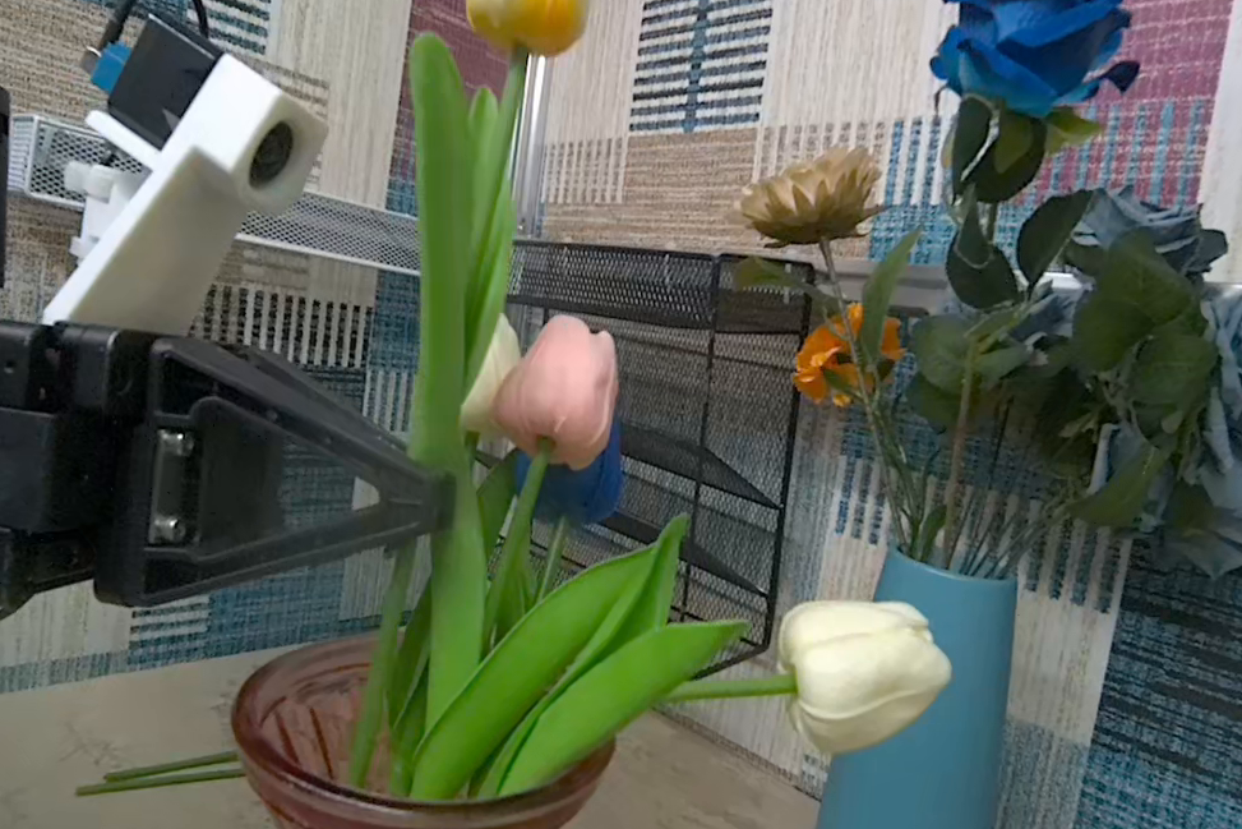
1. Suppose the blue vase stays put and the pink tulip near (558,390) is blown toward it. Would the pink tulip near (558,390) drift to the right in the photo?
yes
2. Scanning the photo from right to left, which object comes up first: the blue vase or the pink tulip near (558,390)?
the blue vase
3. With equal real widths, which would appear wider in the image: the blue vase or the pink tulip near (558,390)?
the pink tulip
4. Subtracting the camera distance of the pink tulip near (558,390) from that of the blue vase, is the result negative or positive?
positive
